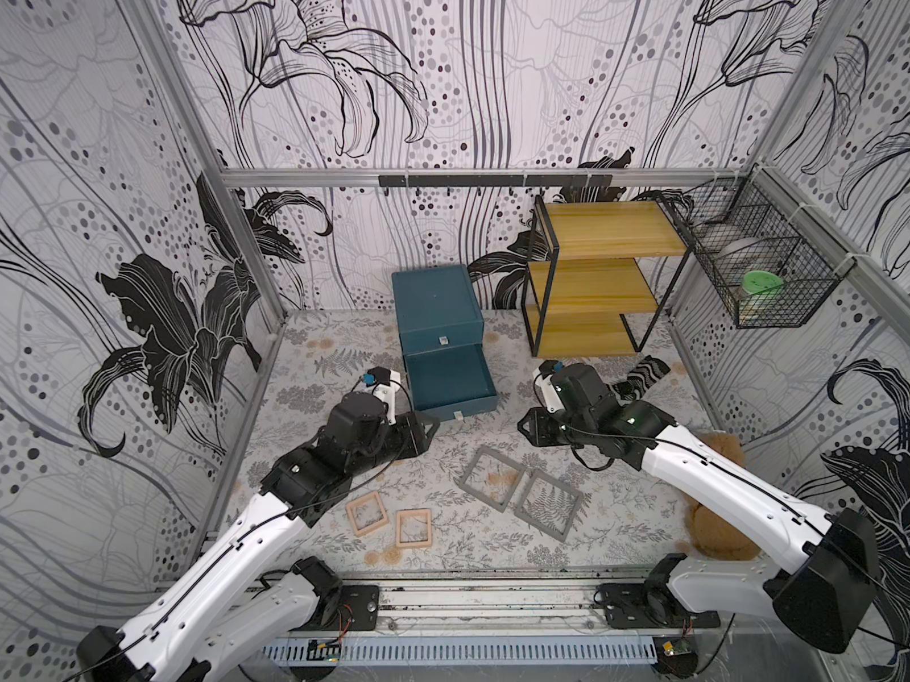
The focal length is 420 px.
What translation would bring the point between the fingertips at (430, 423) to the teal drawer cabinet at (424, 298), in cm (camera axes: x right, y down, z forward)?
-2.8, -24.9, 24.1
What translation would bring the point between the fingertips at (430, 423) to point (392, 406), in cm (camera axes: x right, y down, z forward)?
-5.3, -4.1, -8.4
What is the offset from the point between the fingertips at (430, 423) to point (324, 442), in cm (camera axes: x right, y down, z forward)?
-12.4, -0.9, -18.9
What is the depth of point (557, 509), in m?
0.867
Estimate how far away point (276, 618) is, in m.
0.568
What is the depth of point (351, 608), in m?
0.749
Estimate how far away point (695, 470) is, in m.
0.485
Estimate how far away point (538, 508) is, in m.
0.869
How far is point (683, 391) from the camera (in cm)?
105.7
